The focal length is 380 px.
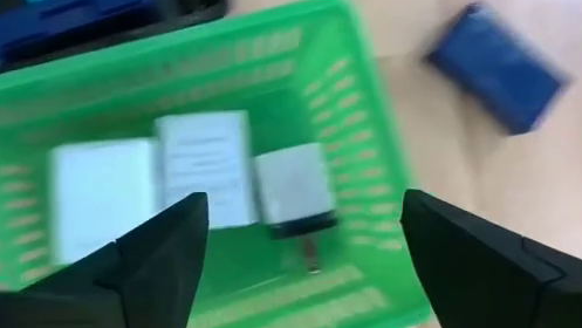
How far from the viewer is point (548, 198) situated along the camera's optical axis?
19.9 cm

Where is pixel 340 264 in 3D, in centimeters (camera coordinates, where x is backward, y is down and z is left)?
(-17.3, 4.4, -2.2)

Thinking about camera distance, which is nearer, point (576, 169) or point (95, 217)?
point (95, 217)

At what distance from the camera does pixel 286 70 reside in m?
0.16

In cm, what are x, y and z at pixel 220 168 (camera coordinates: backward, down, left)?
(-14.9, 0.1, 2.8)

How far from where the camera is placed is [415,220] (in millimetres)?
102

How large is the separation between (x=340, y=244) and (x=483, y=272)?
10.2 centimetres

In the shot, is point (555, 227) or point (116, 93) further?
point (555, 227)

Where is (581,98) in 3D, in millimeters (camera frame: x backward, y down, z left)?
(-206, -35, -155)

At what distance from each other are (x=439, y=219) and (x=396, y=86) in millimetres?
116

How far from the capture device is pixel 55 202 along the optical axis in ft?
0.45

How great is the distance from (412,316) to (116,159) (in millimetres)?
117

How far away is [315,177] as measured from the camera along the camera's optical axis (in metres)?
0.15

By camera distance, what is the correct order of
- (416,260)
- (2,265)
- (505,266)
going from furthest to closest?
(2,265) → (416,260) → (505,266)

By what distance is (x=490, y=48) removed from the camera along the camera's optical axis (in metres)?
0.18

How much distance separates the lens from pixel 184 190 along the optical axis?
14.7 centimetres

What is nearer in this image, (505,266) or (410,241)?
(505,266)

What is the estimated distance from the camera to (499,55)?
18.4 cm

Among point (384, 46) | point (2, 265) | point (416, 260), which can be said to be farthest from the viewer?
point (384, 46)

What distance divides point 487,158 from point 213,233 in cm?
14.0

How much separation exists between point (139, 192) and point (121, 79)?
0.04m

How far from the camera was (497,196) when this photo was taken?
195 mm

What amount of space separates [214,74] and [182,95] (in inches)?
0.71
